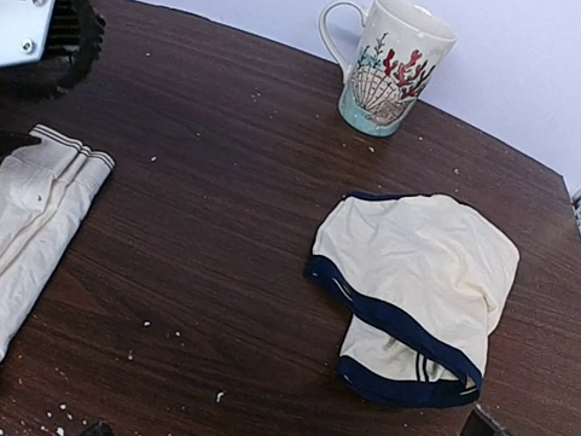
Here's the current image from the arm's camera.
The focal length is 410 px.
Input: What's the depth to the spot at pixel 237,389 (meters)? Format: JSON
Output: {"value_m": 0.241}
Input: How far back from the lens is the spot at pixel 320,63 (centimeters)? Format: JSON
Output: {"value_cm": 52.3}
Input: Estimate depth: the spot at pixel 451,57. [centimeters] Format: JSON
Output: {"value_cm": 48.6}
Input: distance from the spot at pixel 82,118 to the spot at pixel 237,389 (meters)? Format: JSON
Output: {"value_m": 0.281}
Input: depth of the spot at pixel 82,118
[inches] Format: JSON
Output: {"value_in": 13.7}
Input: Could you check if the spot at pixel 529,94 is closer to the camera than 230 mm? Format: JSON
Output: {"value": false}
